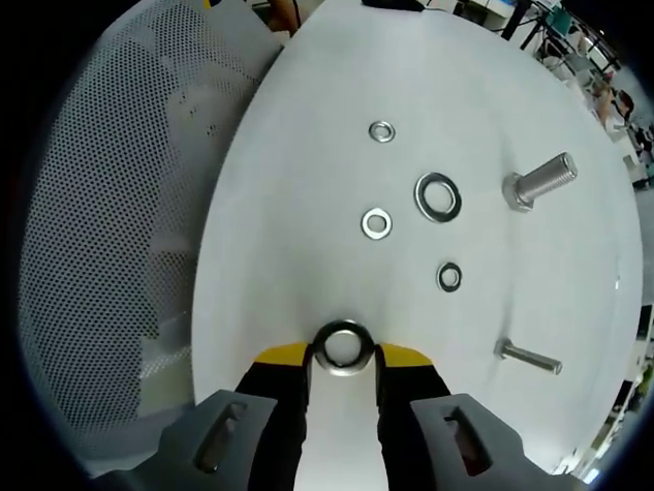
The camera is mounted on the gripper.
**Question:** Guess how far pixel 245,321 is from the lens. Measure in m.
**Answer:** 0.125 m

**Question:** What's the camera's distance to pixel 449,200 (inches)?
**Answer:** 5.0 in

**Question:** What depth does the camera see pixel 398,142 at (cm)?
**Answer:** 13.7 cm

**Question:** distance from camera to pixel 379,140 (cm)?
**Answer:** 13.8 cm

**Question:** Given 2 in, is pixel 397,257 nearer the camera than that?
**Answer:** No

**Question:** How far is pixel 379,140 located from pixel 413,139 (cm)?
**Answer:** 2.6 cm

